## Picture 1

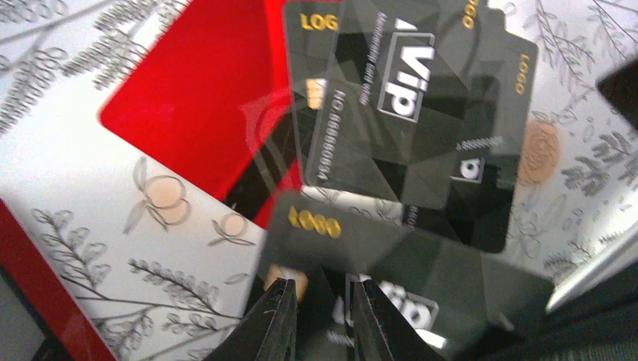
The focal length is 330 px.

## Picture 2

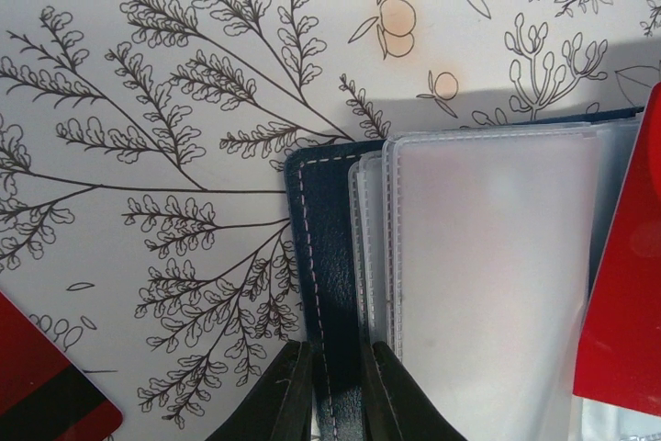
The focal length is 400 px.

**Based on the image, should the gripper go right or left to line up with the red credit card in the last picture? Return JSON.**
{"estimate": "right"}

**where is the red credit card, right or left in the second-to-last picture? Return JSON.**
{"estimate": "left"}

